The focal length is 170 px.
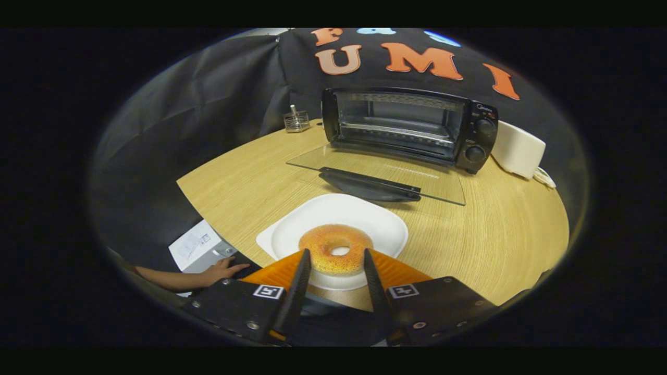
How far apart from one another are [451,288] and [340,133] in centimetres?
43.1

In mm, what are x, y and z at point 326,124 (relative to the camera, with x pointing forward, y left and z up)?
(393, 29, 199)

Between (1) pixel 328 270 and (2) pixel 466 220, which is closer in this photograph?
(1) pixel 328 270

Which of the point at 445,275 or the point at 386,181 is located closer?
the point at 445,275

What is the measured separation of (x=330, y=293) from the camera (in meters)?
0.14

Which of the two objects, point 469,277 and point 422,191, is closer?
point 469,277

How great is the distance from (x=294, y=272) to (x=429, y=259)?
14.5cm

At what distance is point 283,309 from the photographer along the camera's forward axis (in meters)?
0.06

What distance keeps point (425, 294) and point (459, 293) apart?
0.76 inches

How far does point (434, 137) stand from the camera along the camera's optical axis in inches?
11.16

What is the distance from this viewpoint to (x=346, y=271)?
0.427ft

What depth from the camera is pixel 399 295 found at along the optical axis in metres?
0.06

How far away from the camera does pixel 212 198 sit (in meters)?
0.31

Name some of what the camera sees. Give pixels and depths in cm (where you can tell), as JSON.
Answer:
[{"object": "white box", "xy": [195, 247]}, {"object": "white plate", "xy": [385, 229], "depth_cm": 19.7}, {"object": "pale wood-grain bench", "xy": [500, 234]}, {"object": "dark handle", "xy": [370, 183], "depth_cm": 23.1}]

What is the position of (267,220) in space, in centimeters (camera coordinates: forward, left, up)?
(24.2, 10.7, -4.5)

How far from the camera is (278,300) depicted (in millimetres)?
62

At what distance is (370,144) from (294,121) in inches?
19.97

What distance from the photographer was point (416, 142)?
0.32 metres
